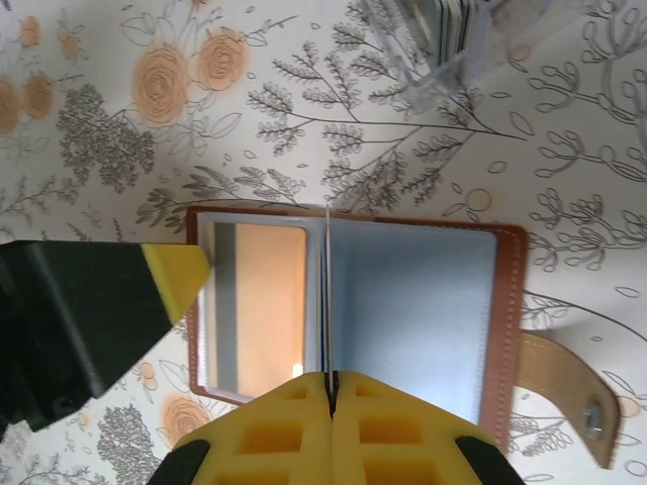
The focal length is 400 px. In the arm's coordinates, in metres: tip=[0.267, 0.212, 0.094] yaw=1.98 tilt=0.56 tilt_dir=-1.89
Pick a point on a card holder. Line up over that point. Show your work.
Card holder: pixel (511, 314)
Spot straight below the gripper: (404, 318)
Error right in the image: about 0.039 m
Error up in the image: about 0.004 m
Image right, in the arm's axes = (cos(yaw), sin(yaw)) = (cos(1.98), sin(1.98)) = (-0.398, 0.917)
Image up, in the arm's axes = (-sin(yaw), cos(yaw)) = (-0.917, -0.398)
Move = error right * image right + error up * image up = 0.039 * (-0.398, 0.917) + 0.004 * (-0.917, -0.398) = (-0.019, 0.034) m
Target = tip + move = (0.267, 0.212) + (-0.019, 0.034) = (0.248, 0.246) m
Distance to move = sqrt((-0.019)^2 + 0.034^2) = 0.039 m
Lined up already (within 0.02 m)? 0.039 >= 0.02, so no
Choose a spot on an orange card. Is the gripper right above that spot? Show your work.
Orange card: pixel (268, 304)
Spot straight below the gripper: (404, 318)
Error right in the image: about -0.064 m
Error up in the image: about 0.001 m
Image right, in the arm's axes = (cos(yaw), sin(yaw)) = (cos(1.98), sin(1.98)) = (-0.398, 0.917)
Image up, in the arm's axes = (-sin(yaw), cos(yaw)) = (-0.917, -0.398)
Move = error right * image right + error up * image up = -0.064 * (-0.398, 0.917) + 0.001 * (-0.917, -0.398) = (0.025, -0.059) m
Target = tip + move = (0.267, 0.212) + (0.025, -0.059) = (0.292, 0.153) m
Distance to move = sqrt(0.025^2 + (-0.059)^2) = 0.064 m
Lined up (within 0.02 m)? 0.064 >= 0.02, so no
